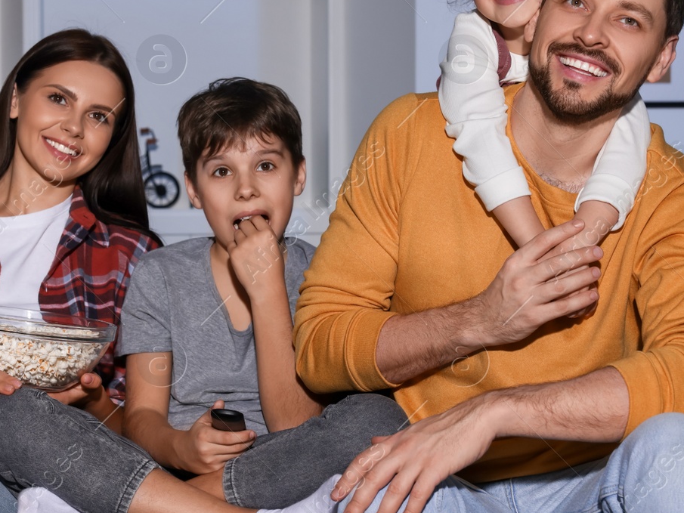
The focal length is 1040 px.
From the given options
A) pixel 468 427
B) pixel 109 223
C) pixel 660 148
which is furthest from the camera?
pixel 109 223

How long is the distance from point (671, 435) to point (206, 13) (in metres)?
2.53

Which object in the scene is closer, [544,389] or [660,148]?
[544,389]

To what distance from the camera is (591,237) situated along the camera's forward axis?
1.40 m

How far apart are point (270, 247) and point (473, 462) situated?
517 millimetres

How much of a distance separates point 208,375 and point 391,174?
453mm

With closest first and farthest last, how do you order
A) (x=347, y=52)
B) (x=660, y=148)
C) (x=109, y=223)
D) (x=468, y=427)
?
(x=468, y=427)
(x=660, y=148)
(x=109, y=223)
(x=347, y=52)

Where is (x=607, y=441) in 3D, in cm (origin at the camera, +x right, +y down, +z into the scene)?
(33, 23, 134)

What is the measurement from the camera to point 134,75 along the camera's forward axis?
3.27 metres

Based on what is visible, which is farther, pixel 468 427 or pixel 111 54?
pixel 111 54

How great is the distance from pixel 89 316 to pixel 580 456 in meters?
0.86

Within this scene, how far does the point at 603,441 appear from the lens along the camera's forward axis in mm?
1333

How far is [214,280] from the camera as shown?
5.79 feet

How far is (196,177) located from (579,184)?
2.09ft

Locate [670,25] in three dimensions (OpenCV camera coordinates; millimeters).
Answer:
(490, -345, 1555)

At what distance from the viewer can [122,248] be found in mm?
1871

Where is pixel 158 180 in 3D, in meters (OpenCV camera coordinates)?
(-0.59, -0.24, 3.31)

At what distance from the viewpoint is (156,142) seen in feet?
10.9

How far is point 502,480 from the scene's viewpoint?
1.52 metres

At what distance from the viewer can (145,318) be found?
68.0 inches

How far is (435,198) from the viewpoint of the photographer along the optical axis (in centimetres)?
154

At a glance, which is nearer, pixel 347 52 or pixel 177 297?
pixel 177 297

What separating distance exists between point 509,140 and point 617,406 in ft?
1.50
